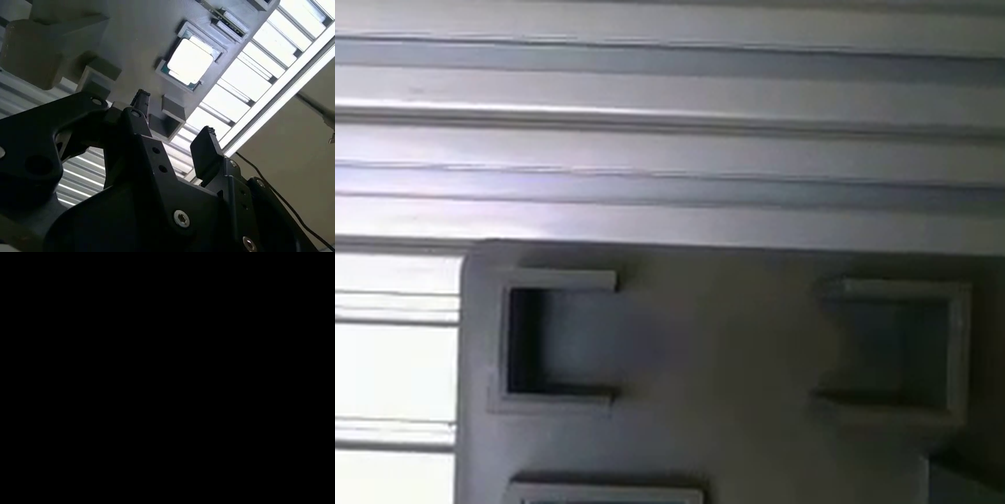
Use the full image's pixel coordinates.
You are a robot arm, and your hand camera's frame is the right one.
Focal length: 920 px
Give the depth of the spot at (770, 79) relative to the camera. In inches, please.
11.5 in
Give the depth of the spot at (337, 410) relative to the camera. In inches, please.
10.8 in
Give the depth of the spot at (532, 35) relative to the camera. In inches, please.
11.3 in
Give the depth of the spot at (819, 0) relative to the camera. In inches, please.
11.6 in
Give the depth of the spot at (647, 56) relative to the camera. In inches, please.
11.4 in
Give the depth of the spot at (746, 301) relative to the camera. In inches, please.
11.0 in
